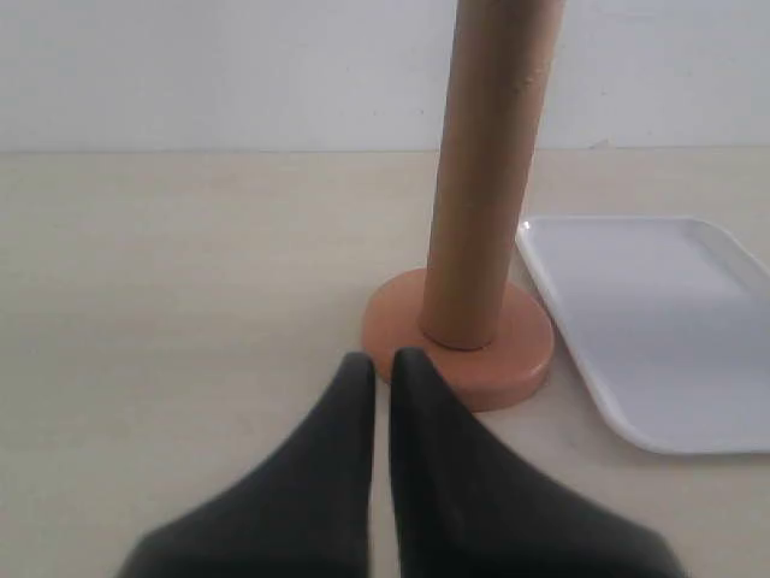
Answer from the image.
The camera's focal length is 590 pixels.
Query: Say whether the arm needs to shift left or right to align with the empty cardboard tube at pixel (481, 181). Use a full sentence.
Result: Compared with the jaws, the empty cardboard tube at pixel (481, 181) is off to the right.
Query: How big is the sideways gap from the hand to the tray at pixel (650, 313), and which way? Use a full sentence.
Result: The TCP must translate sideways to align with the tray at pixel (650, 313), by 19.6 centimetres to the right.
Query: Does the end effector need a leftward or rightward shift to align with the holder at pixel (505, 363)? Use a full sentence.
Result: For alignment with the holder at pixel (505, 363), the direction of travel is right.
Query: Give the along-axis distance from the fingertip plane to the empty cardboard tube at pixel (481, 181). Use a full sentence.
Result: Only counting the approach direction, the empty cardboard tube at pixel (481, 181) is forward of the fingertip plane by 19.6 centimetres.
Query: distance from camera to the tray at pixel (650, 313)? Use a full sentence.
Result: In this image, the depth of the tray at pixel (650, 313) is roughly 44.0 centimetres.
